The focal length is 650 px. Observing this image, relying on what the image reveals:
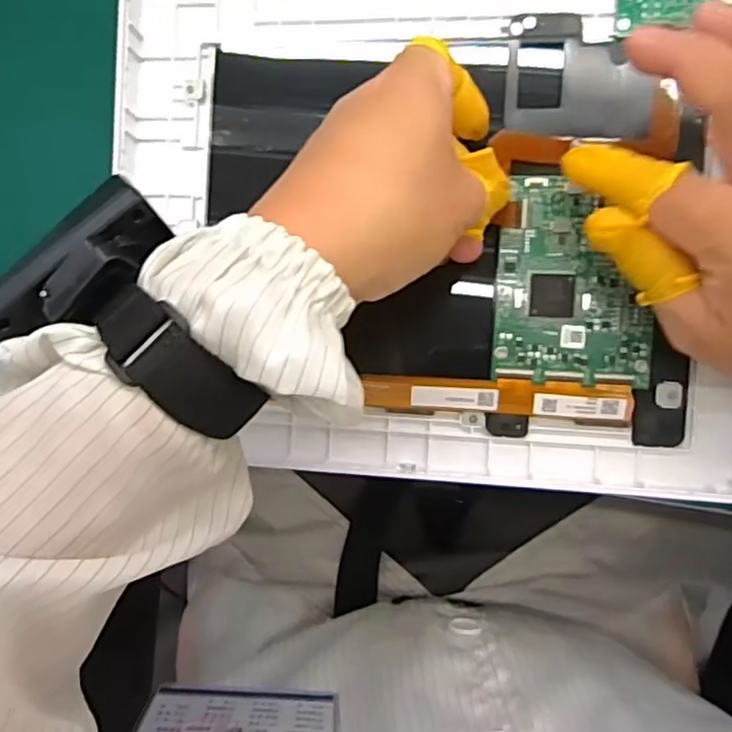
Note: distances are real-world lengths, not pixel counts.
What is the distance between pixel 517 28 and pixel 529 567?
1.186ft

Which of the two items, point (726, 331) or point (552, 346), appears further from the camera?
point (552, 346)

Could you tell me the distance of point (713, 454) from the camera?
304 mm

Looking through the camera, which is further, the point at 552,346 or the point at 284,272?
the point at 552,346

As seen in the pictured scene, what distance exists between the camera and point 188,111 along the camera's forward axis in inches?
13.06

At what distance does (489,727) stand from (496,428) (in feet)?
0.450

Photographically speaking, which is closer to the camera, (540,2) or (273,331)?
(273,331)

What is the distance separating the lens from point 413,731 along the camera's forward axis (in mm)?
292

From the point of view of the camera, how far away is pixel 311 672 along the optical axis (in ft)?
1.223

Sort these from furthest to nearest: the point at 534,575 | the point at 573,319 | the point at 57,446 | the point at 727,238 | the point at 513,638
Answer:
the point at 534,575 → the point at 513,638 → the point at 573,319 → the point at 727,238 → the point at 57,446

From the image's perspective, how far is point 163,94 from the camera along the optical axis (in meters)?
0.335

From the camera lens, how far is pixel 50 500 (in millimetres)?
188

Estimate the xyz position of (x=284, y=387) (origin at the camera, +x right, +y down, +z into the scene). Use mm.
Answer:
(-24, 6, 190)

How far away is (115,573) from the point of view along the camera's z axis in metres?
0.192

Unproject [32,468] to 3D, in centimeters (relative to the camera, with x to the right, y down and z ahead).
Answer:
(-9.8, 3.0, 18.9)

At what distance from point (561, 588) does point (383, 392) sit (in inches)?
10.35

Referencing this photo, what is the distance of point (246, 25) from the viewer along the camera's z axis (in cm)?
32.9

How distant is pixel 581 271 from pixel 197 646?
1.340ft

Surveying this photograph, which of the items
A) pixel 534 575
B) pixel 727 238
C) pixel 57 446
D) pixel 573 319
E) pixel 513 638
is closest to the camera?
pixel 57 446

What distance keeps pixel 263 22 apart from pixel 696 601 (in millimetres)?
506

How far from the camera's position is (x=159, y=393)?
0.637ft

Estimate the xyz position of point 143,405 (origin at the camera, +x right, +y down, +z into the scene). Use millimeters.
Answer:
(-66, 12, 193)
